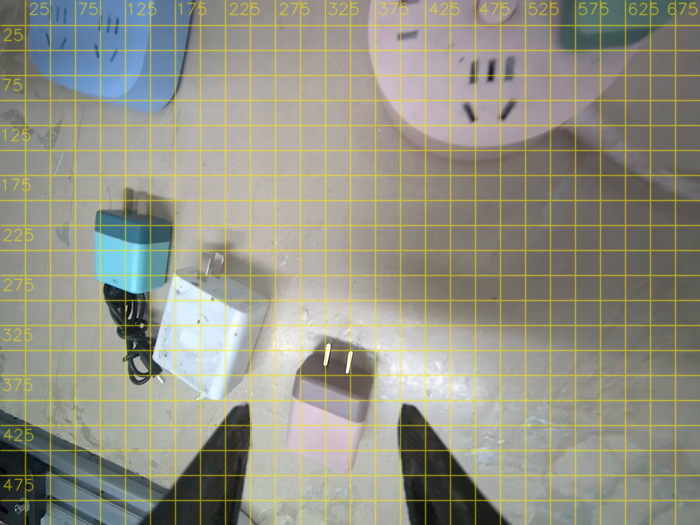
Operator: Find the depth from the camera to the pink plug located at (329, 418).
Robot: about 15.9 cm
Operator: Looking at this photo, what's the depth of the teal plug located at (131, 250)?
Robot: about 17.4 cm
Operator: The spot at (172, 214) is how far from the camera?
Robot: about 19.7 cm
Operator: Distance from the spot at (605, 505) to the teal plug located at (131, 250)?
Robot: about 29.3 cm
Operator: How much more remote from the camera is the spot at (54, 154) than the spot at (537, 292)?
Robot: about 5.7 cm
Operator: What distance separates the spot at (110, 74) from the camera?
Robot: about 15.9 cm
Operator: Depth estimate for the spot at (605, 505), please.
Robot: about 16.2 cm
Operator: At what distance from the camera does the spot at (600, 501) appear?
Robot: about 16.3 cm
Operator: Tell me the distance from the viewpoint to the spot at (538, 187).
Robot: about 15.2 cm
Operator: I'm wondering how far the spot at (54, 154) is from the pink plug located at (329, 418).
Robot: about 28.0 cm
